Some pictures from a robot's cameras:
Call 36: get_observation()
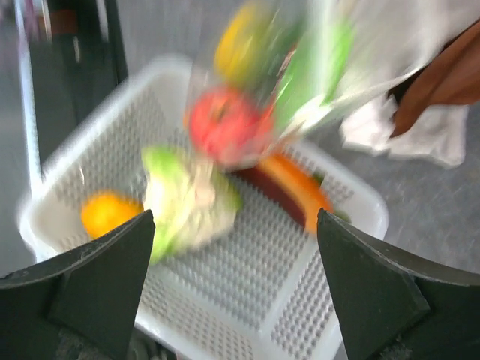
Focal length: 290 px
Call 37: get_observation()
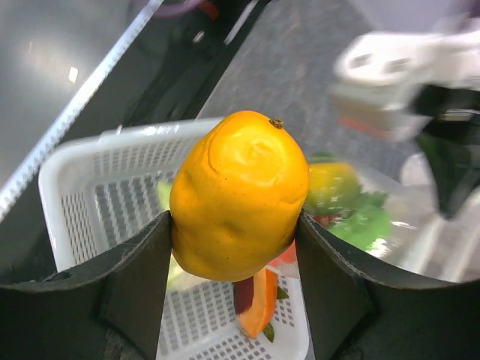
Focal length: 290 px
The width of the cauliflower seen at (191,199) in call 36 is 116 mm.
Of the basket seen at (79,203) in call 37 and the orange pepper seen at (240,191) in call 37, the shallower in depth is the orange pepper.
